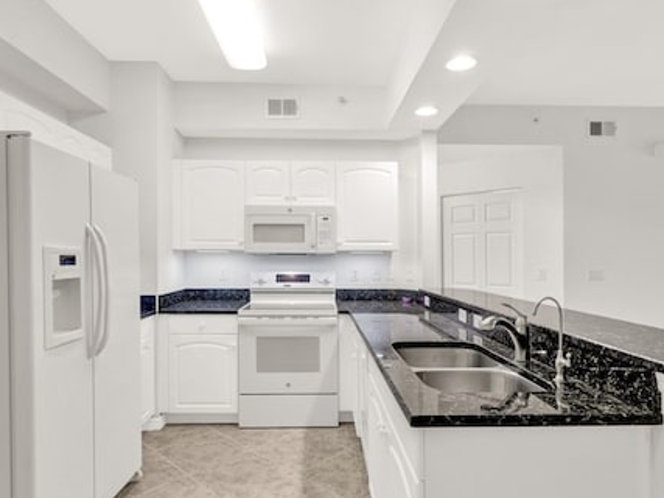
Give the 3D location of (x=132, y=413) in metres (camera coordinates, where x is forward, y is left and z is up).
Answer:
(2.46, 1.07, -0.88)

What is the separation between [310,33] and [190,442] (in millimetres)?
2870

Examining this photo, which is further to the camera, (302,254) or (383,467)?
(302,254)

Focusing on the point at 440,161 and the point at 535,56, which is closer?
the point at 535,56

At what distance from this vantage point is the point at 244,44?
9.39 feet

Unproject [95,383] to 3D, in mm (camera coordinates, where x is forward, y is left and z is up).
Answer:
(2093, 1078, -616)

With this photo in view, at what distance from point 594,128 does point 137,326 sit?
14.0 ft

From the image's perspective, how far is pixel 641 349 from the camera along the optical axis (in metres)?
1.34

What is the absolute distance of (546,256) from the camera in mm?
4419

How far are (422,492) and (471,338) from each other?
1267mm

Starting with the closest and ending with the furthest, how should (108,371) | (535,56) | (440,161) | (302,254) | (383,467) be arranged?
(383,467), (108,371), (535,56), (302,254), (440,161)

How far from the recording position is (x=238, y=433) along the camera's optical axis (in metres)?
3.34

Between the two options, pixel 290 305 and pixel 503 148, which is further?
pixel 503 148

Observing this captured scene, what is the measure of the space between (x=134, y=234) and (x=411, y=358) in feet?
5.25

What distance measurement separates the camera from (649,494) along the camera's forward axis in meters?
1.21

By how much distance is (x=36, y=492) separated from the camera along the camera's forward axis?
1.68 meters

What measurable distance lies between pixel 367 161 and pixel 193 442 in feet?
8.97

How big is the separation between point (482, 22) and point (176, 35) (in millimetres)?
1997

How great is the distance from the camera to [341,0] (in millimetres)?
2695

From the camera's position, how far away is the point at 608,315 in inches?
173

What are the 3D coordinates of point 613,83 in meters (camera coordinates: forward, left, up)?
(3.85, -2.29, 1.34)

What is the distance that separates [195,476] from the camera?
8.72 ft

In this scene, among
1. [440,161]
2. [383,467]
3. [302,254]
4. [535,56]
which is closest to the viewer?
[383,467]
